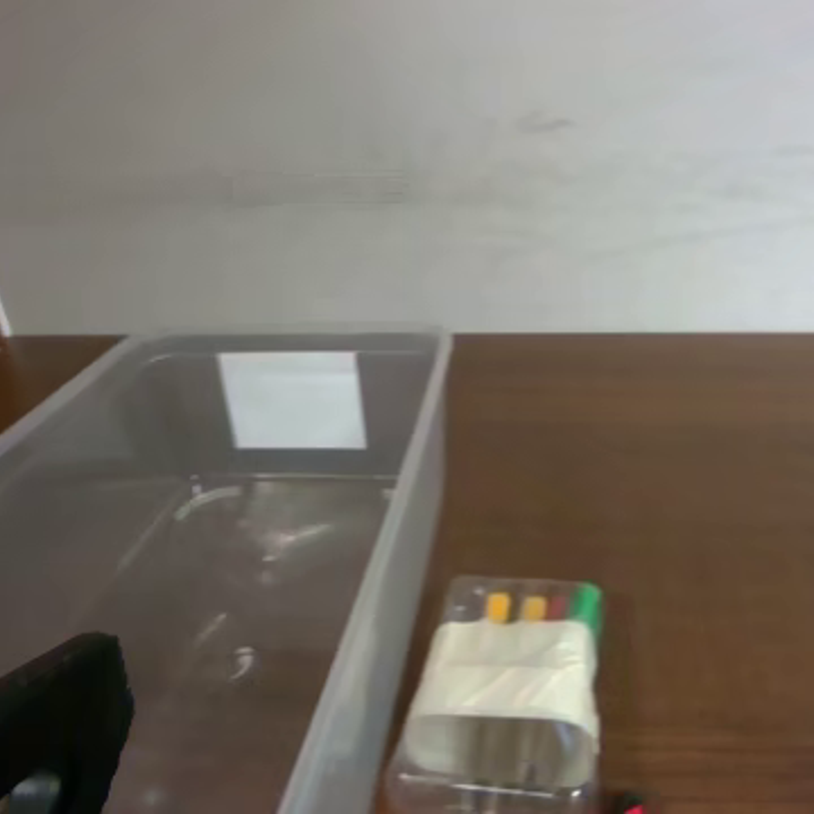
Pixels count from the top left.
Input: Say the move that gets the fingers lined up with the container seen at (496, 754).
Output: Right 0.2 inches and down 6.4 inches.
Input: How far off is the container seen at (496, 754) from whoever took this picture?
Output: 10.7 inches.
